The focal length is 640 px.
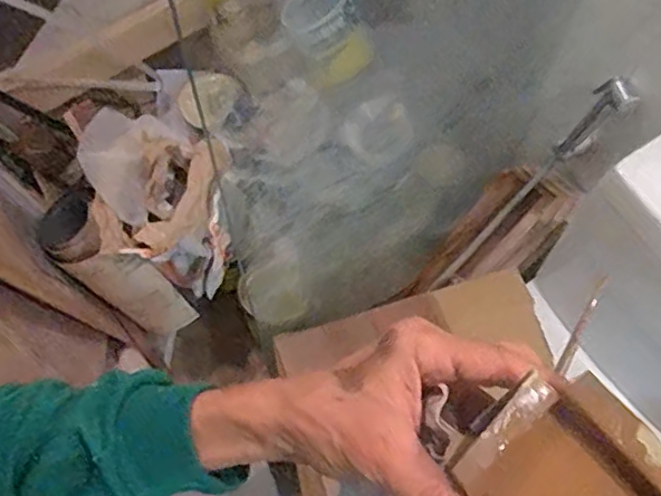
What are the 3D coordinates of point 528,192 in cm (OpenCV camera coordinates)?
(37.2, -10.4, 119.1)

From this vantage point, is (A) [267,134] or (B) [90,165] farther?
(A) [267,134]

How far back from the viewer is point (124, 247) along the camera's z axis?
120.7 centimetres

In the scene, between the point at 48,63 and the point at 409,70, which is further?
the point at 48,63

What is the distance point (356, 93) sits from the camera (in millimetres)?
1559

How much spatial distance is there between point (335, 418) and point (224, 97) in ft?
4.931

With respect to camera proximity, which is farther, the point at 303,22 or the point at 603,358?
the point at 303,22

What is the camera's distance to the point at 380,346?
0.995 ft

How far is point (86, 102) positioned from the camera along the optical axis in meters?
1.692

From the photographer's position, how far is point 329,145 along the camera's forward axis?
64.92 inches

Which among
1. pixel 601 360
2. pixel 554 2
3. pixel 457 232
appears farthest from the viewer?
pixel 457 232

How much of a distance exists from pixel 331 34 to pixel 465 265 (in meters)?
0.635

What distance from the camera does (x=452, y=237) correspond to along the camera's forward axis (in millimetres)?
1392

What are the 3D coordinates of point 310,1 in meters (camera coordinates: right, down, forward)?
(-0.045, -0.572, 1.493)

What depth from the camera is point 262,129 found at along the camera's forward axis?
64.38 inches

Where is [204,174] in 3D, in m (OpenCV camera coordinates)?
(-0.237, -0.138, 1.225)

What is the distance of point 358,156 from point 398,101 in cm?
20.0

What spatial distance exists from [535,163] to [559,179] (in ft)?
0.260

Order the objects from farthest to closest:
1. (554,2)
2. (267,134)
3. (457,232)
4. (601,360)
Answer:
(267,134) > (457,232) > (601,360) > (554,2)

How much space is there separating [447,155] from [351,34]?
0.368m

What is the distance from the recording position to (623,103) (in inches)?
37.53

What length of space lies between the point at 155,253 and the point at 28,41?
77.9 cm

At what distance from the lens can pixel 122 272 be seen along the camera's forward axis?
140.9 cm
